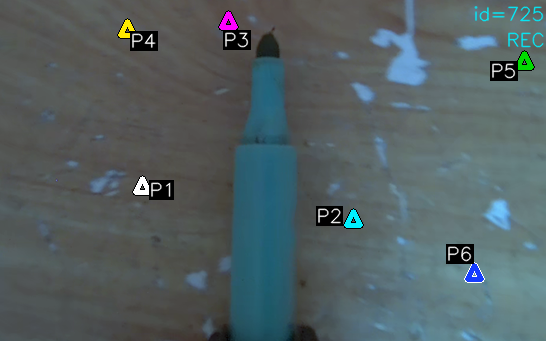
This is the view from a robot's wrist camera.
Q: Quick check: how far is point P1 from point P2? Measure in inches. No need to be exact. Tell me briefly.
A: Taking depth into account, point P1 and point P2 are 2 in apart.
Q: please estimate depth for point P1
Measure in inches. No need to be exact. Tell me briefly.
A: Seen from the camera, point P1 lies at a depth of 4 in.
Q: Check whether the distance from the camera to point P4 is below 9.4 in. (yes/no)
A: Yes.
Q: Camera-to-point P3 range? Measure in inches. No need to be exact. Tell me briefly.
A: Point P3 has a depth from the camera of 4 in.
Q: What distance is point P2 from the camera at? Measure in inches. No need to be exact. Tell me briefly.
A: Along the camera's viewing axis, point P2 is 4 in out.
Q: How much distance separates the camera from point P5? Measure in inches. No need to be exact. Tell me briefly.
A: Point P5 lies at roughly 4 in from the camera.
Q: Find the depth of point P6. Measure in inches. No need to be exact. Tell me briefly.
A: The distance from the camera to point P6 is 4 in.
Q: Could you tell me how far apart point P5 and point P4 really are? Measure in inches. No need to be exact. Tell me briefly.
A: The real-world distance between point P5 and point P4 is approximately 4 in.
